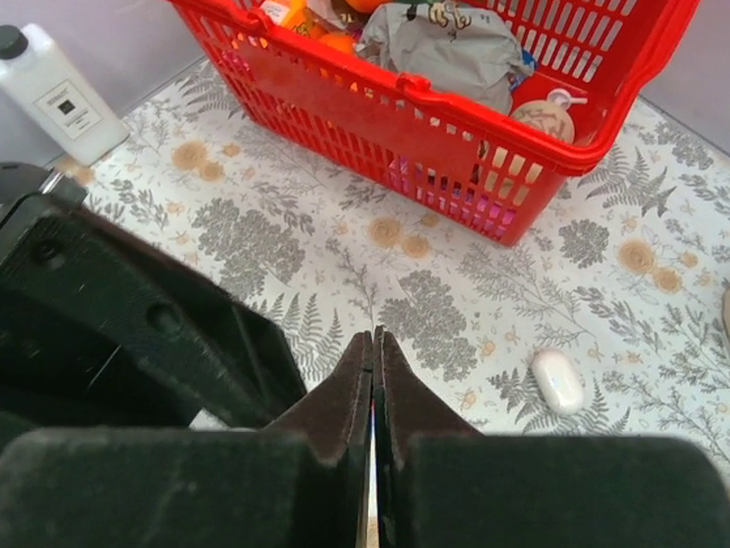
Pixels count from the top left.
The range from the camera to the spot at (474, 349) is 550 mm.
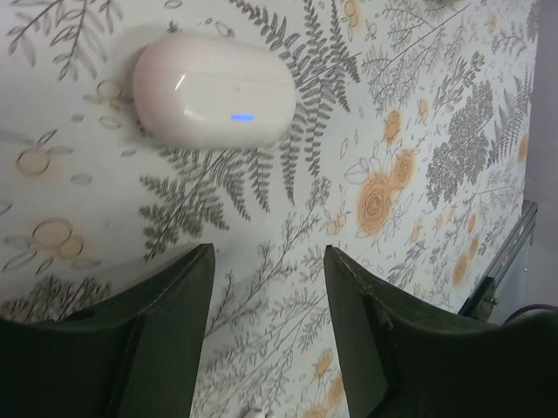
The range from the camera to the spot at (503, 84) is 369 mm.
